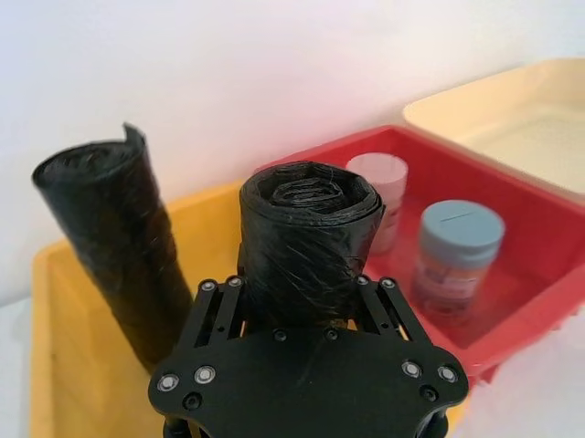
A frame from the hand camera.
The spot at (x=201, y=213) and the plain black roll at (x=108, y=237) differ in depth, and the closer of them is the plain black roll at (x=108, y=237).
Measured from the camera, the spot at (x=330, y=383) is ten centimetres away.
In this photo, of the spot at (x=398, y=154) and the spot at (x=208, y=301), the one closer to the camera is the spot at (x=208, y=301).
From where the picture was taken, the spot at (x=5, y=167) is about twenty-eight centimetres away.
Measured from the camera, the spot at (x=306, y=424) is nine centimetres away.
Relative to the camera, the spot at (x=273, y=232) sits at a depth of twelve centimetres.
